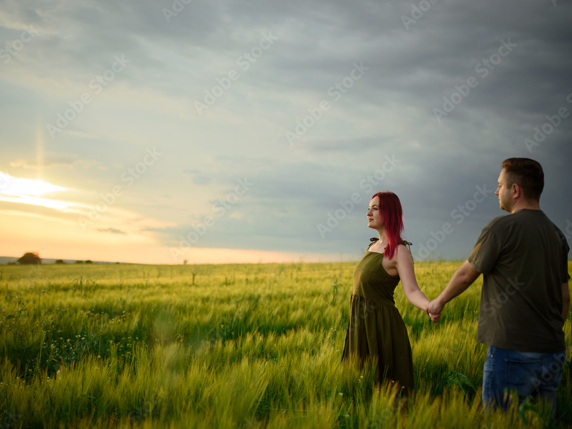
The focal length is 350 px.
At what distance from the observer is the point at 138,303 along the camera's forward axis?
8070mm

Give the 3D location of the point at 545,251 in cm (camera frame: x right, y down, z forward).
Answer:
(217, 31, 295)

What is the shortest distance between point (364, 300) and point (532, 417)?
1716 millimetres

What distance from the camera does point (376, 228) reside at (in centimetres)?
400

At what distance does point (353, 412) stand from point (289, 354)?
1655mm

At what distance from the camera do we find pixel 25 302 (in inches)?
307

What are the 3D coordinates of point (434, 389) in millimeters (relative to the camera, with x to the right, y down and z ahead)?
(1715, 2041, 4035)

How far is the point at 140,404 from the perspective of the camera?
125 inches

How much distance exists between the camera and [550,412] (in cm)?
255

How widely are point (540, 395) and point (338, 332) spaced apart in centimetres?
340

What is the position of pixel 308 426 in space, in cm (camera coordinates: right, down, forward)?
(15, 141, 229)

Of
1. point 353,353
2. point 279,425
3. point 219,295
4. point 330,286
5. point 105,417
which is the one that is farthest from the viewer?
point 330,286

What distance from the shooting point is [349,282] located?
40.0ft

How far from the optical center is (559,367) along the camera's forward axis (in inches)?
116

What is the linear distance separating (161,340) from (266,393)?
3415mm

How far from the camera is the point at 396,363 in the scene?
375 centimetres

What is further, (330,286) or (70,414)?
(330,286)

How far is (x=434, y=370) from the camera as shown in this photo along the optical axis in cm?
435

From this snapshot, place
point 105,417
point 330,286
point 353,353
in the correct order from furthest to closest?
point 330,286 → point 353,353 → point 105,417

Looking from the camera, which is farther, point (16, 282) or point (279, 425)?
point (16, 282)

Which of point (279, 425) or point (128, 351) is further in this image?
point (128, 351)

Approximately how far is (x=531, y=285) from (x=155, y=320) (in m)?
6.45

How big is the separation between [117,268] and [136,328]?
3046cm
